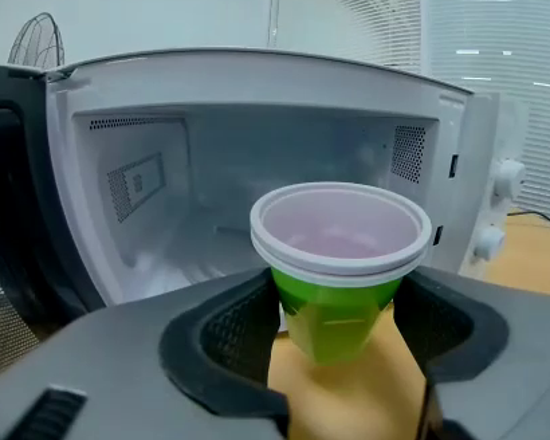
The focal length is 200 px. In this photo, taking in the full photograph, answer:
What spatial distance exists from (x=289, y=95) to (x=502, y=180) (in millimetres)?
224

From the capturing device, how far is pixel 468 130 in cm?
12.5

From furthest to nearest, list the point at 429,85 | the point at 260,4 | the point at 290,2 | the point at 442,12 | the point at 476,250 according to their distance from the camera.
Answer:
the point at 260,4, the point at 290,2, the point at 442,12, the point at 476,250, the point at 429,85

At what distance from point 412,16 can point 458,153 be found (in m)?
1.021

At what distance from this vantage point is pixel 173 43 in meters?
1.158

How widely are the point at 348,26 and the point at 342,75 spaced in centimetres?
123.4

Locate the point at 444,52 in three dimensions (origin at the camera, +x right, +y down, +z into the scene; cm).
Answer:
(69.3, -69.5, 46.1)

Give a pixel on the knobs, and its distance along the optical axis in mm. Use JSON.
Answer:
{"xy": [505, 184], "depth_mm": 118}

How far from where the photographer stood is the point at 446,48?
1.470 ft

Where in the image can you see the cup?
[338, 255]

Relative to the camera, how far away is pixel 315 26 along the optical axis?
3.042 ft

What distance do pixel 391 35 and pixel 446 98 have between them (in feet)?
3.370

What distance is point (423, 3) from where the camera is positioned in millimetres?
404

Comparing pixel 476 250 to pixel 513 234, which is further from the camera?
pixel 513 234

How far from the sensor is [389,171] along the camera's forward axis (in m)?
0.217

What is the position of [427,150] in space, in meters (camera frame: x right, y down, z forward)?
(0.143, -0.061, 0.148)

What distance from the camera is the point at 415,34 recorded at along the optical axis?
0.515 metres

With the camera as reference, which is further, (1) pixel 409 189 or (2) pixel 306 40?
(2) pixel 306 40

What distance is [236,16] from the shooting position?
124.6cm
